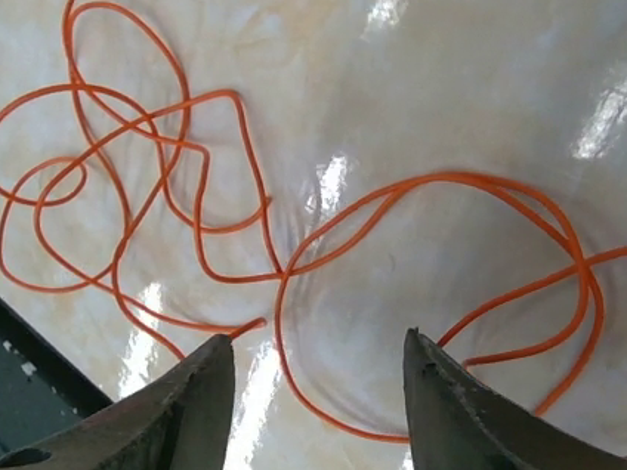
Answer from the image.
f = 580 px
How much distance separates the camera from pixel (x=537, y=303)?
0.140 m.
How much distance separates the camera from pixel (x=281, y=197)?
0.179 m.
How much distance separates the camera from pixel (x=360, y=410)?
0.176 m.
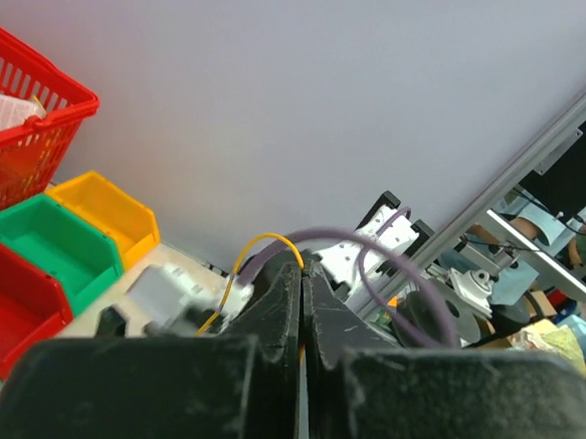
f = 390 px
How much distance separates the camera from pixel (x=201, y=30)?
0.672 m.
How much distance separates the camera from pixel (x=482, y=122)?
0.691 m.
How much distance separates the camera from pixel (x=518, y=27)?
0.612 m.
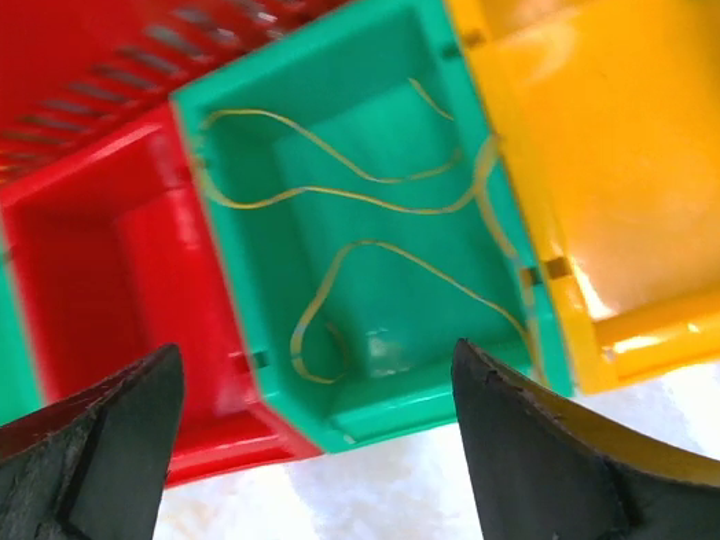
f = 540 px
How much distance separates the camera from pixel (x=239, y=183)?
0.247 m.
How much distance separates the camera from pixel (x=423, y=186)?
0.283 m.
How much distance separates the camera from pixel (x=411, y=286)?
0.286 m.
